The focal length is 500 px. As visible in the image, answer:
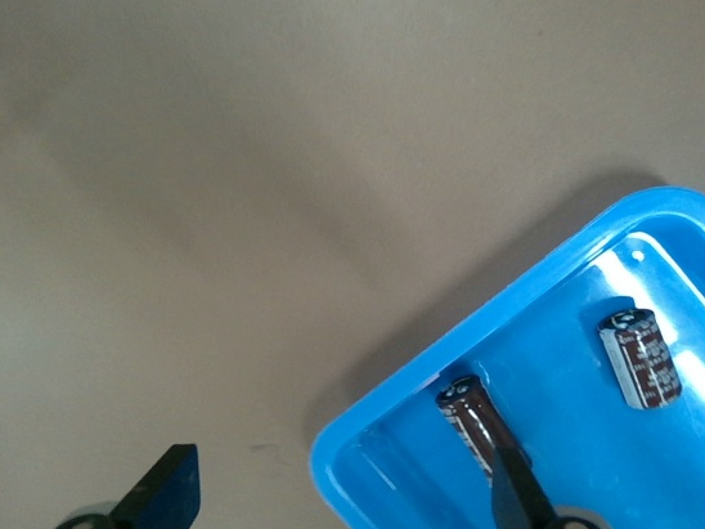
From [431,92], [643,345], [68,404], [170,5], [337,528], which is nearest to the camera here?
[643,345]

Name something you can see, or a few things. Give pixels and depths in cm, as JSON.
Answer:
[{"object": "capacitor", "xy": [475, 421], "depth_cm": 26.5}]

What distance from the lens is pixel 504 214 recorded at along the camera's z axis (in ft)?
0.902

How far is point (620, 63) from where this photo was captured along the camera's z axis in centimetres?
25.0

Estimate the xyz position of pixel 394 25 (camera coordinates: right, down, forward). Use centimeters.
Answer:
(2.3, -12.7, 26.9)

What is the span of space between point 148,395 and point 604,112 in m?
0.331

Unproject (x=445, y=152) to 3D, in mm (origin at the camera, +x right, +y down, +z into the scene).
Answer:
(52, -62, 276)

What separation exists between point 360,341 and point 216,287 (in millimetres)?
97

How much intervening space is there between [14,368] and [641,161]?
0.425 meters

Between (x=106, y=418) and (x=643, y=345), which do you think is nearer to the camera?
(x=643, y=345)

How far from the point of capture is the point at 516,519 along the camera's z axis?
12.0cm

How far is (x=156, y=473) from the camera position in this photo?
13.1 cm

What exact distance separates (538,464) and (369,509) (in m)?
0.107

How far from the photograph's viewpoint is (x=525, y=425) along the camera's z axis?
291mm

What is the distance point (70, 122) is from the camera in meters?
0.317

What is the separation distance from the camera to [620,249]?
0.861 ft

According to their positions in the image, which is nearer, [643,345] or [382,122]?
[643,345]

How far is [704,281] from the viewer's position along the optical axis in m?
0.253
